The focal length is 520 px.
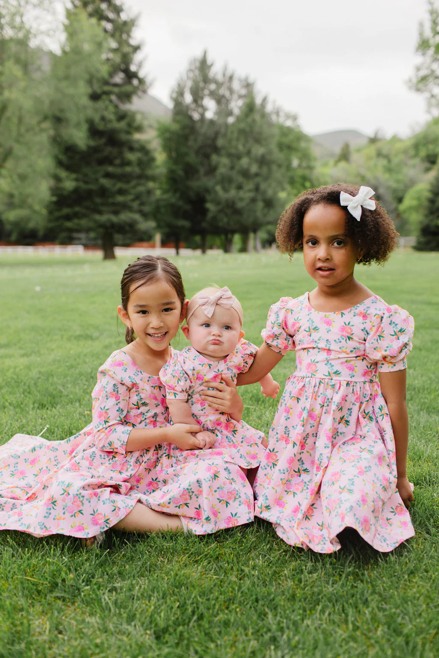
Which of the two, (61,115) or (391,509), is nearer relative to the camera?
(391,509)

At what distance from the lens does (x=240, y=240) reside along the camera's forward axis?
53.3 m

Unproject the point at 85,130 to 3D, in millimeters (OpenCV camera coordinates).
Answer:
(-6056, -8982, 23594)

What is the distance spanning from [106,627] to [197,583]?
348 mm

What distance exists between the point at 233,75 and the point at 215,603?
3797cm

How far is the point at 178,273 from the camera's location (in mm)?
2607

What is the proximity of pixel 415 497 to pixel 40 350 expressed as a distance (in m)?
4.32

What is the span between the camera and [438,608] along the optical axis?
172cm

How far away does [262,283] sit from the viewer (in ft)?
40.4

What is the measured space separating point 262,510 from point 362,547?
0.44 metres

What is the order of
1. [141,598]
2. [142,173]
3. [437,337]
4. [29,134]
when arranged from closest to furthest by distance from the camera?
1. [141,598]
2. [437,337]
3. [29,134]
4. [142,173]

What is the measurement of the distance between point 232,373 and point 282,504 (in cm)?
65

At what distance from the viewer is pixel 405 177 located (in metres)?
57.4

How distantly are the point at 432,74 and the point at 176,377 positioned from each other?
17.5 m

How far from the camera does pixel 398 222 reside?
5188 cm

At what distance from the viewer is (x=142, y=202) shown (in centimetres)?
2805

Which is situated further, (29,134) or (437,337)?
(29,134)

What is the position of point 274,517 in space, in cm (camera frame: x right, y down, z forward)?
(23, 81, 224)

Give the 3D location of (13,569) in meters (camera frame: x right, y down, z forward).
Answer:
(-0.78, 0.91, 1.98)

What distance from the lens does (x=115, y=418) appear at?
97.7 inches

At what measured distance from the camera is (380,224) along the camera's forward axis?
2.26 meters

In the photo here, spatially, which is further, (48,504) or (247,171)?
(247,171)

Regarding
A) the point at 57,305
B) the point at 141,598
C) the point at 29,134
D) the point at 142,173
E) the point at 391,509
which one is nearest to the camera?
the point at 141,598
